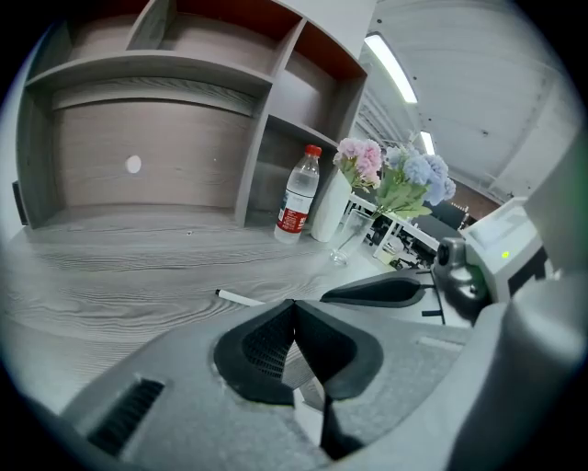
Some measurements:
[request] From where this photo was taken, how far away is point (376, 236)? (in mm)
[reply] 2749 millimeters
[request] Let me know the depth of point (387, 264). (in mm)
[reply] 2086 millimeters
[request] Please determine whether point (419, 234) is closer to the camera than point (281, 109). Answer yes or no.
[reply] no
[request] Distance of point (193, 298) from the lens? (in mm)
[reply] 148 millimeters
[request] Depth check: which is nearer the camera, point (306, 166) or point (262, 239)?
[reply] point (306, 166)
